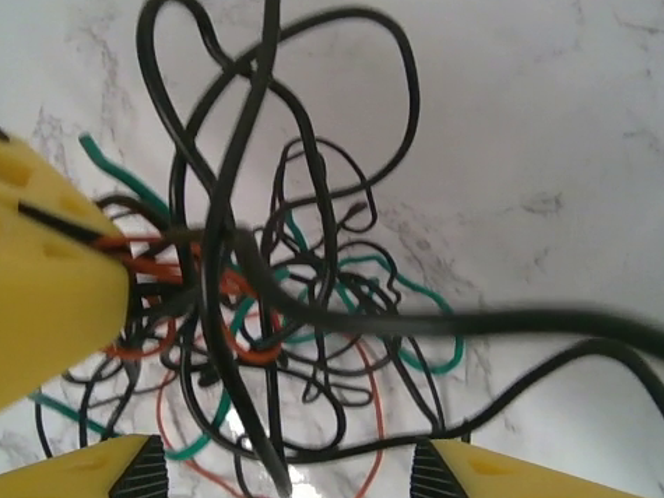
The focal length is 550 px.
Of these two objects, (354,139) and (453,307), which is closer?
(453,307)

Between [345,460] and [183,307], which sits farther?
[345,460]

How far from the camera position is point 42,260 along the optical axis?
82 millimetres

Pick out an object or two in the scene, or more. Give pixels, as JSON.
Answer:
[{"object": "cables", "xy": [301, 290]}]

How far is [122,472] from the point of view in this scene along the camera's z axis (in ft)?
0.240

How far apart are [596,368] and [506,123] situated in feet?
0.304

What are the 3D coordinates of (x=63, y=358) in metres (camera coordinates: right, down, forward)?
(-0.045, 0.019, 0.089)

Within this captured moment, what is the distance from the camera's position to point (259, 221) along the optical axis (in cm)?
24.5

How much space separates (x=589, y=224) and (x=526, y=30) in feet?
0.266

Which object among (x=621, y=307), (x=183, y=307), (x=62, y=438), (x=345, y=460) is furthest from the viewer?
(x=62, y=438)

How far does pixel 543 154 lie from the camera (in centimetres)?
20.6

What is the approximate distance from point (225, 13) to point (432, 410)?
0.218m

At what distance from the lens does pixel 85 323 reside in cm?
9.0

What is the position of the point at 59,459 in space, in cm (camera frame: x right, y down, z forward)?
(-4.0, 3.1, 7.7)

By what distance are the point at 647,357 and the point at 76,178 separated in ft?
0.913

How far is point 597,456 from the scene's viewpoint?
178 mm

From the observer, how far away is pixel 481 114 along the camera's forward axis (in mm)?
218

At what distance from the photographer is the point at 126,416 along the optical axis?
0.812ft
